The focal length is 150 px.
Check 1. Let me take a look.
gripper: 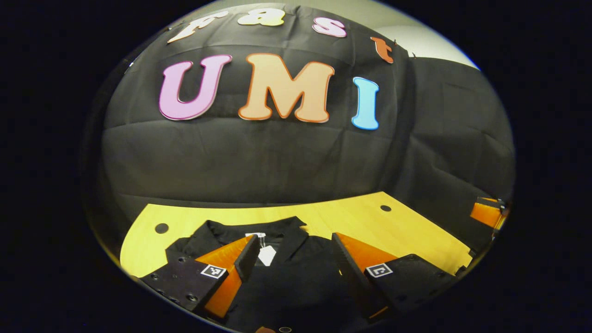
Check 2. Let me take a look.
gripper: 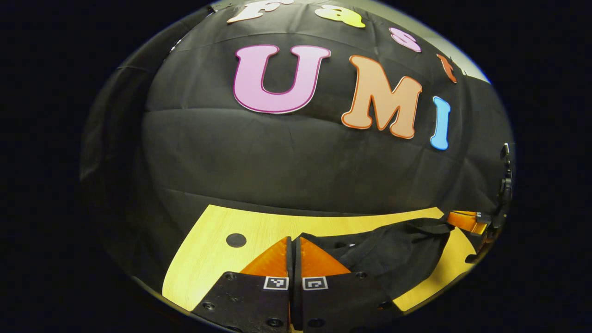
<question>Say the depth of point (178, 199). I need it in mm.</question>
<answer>Approximately 453 mm</answer>
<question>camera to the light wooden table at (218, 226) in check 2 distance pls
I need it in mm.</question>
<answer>Approximately 333 mm</answer>
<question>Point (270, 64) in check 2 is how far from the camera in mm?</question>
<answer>Approximately 339 mm</answer>
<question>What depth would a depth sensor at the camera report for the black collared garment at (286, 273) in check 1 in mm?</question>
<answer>Approximately 223 mm</answer>
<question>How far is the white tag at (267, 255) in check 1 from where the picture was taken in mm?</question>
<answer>Approximately 278 mm</answer>
